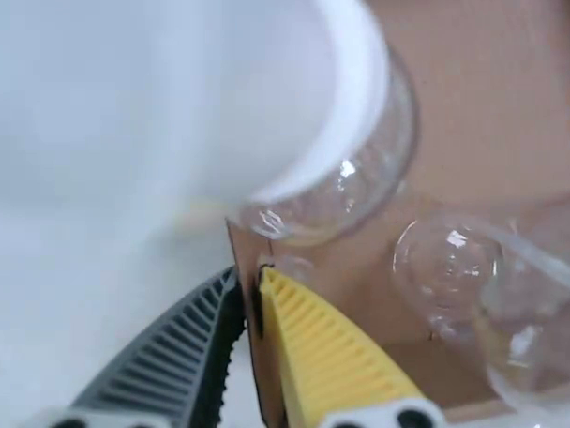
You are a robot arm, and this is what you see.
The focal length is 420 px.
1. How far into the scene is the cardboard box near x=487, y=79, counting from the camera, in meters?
Its depth is about 0.148 m.
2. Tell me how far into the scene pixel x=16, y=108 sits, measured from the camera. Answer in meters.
Somewhere near 0.168 m.
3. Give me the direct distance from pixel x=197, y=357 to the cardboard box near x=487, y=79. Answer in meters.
About 0.131 m, straight-line.
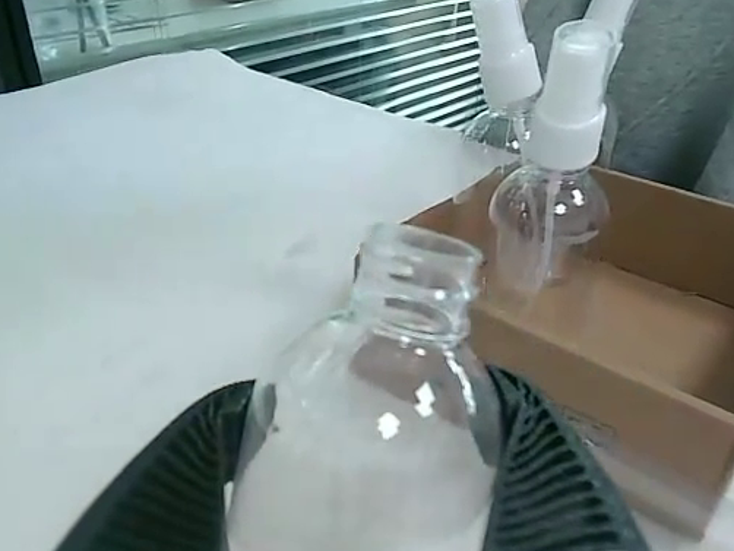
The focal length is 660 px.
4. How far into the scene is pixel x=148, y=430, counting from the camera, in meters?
Its depth is about 0.254 m.
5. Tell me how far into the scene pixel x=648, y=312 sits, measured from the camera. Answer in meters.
Somewhere near 0.321 m.
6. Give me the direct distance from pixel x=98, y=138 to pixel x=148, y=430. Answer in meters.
About 0.324 m, straight-line.
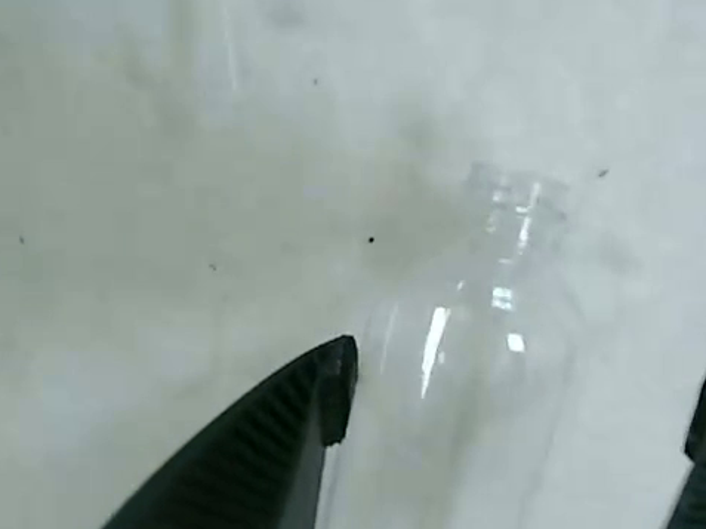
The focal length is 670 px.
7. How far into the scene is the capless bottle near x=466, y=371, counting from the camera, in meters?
Its depth is about 0.150 m.
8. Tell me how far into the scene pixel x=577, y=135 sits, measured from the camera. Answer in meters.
Somewhere near 0.143 m.
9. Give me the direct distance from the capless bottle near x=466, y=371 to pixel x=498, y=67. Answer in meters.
About 0.067 m, straight-line.
